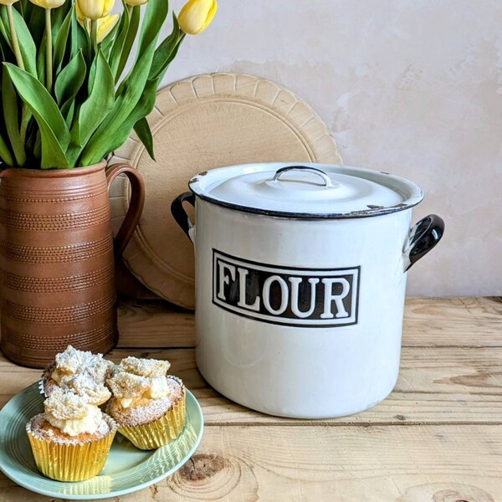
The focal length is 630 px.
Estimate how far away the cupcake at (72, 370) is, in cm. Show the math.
Edges: (40, 378), (113, 365)
Real size ≈ 7.2 cm
Apparent size = √((113 - 40)² + (378 - 365)²) = 74 px
Distance = focal length × real size / apparent size = 630 × 7.2 / 74 = 61.3 cm
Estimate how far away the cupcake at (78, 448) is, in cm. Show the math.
Edges: (25, 429), (116, 429)
Real size ≈ 7.8 cm
Apparent size = 116 - 25 = 91 px
Distance = focal length × real size / apparent size = 630 × 7.8 / 91 = 54.0 cm
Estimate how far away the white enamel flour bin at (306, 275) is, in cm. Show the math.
Edges: (174, 219), (443, 220)
Real size ≈ 27.0 cm
Apparent size = √((443 - 174)² + (220 - 219)²) = 269 px
Distance = focal length × real size / apparent size = 630 × 27.0 / 269 = 63.2 cm
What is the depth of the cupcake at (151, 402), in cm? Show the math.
Edges: (146, 358), (146, 450)
Real size ≈ 8.5 cm
Apparent size = 450 - 358 = 92 px
Distance = focal length × real size / apparent size = 630 × 8.5 / 92 = 58.2 cm
